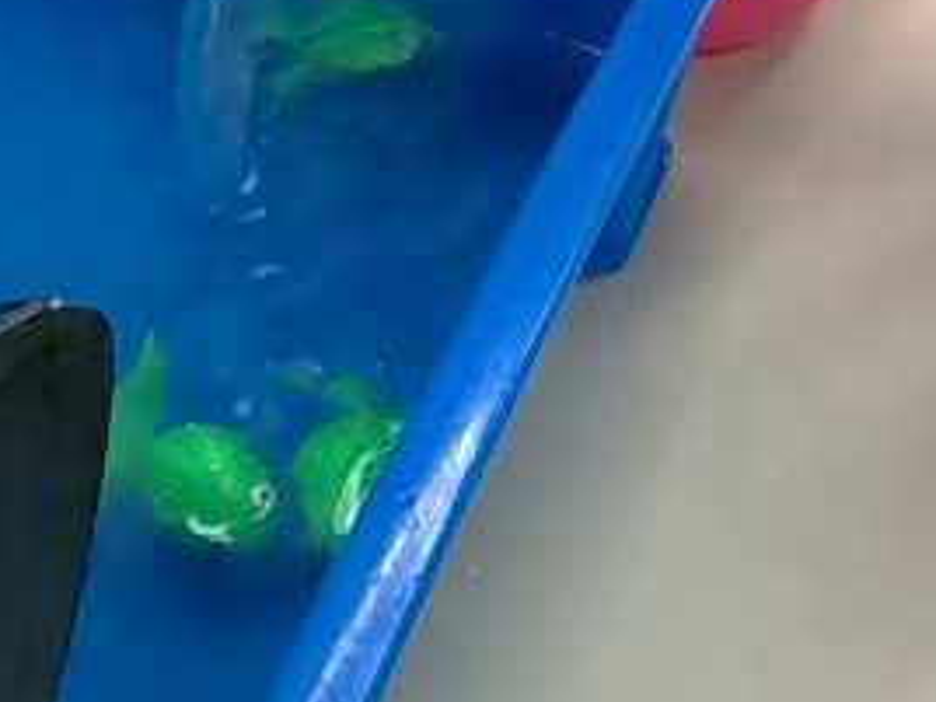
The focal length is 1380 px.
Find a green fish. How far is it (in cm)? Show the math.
Pixel: (214, 494)
Edge pixels: (148, 485), (274, 485)
Span in pixels = 274 - 148 = 126 px
Real span: about 1.9 cm
Depth = focal length * real span / span in pixels = 1380 * 1.9 / 126 = 20.8 cm
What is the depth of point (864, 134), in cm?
31.7
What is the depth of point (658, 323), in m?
0.27
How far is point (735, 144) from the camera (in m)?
0.30
